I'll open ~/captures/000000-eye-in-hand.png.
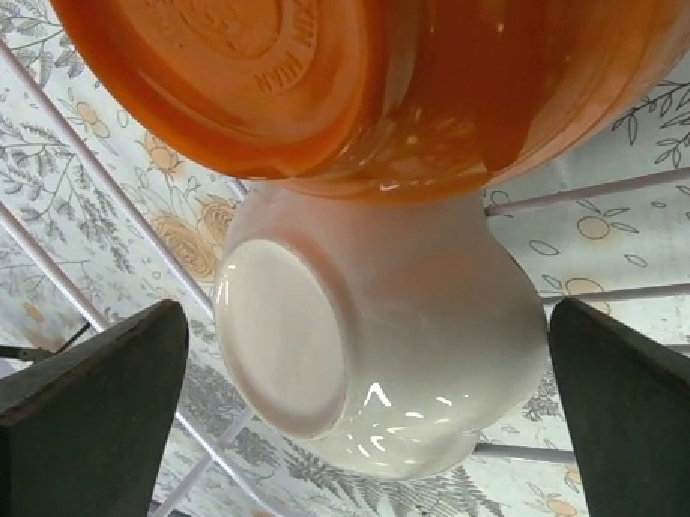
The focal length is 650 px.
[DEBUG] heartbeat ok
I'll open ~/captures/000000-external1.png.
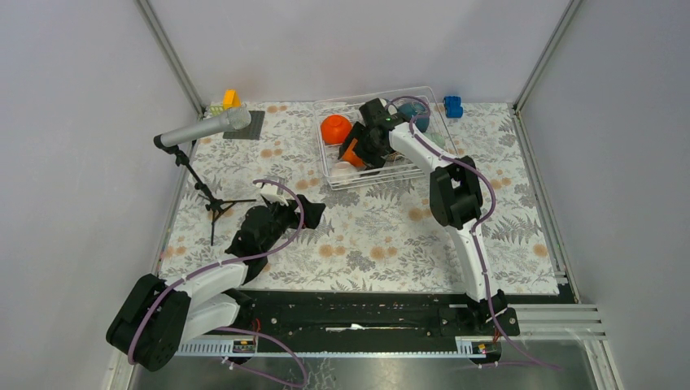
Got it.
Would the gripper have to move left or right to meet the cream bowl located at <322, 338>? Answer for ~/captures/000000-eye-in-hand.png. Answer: left
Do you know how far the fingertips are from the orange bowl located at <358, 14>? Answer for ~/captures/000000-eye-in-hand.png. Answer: ~89 mm
